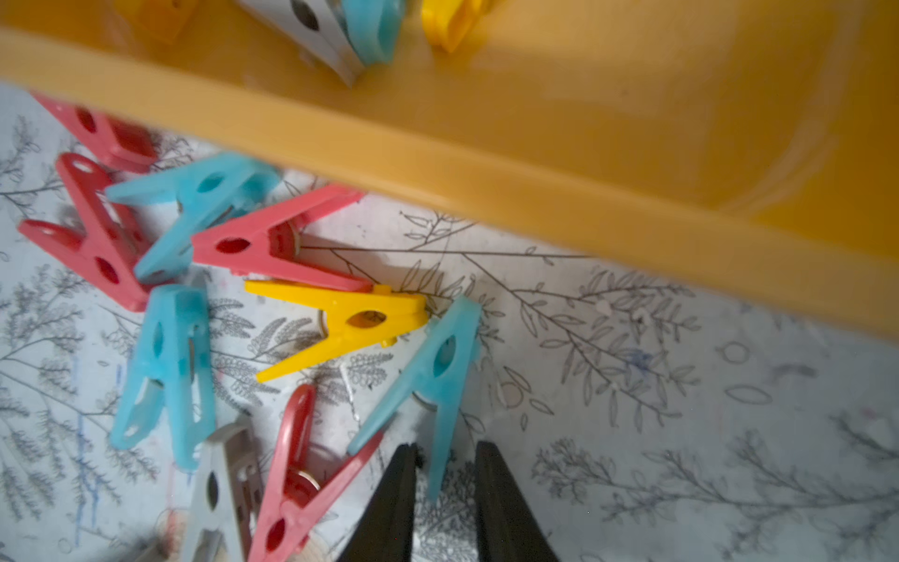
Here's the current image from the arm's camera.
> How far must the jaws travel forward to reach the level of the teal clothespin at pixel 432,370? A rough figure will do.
0.01 m
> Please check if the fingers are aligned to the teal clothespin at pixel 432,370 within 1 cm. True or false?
False
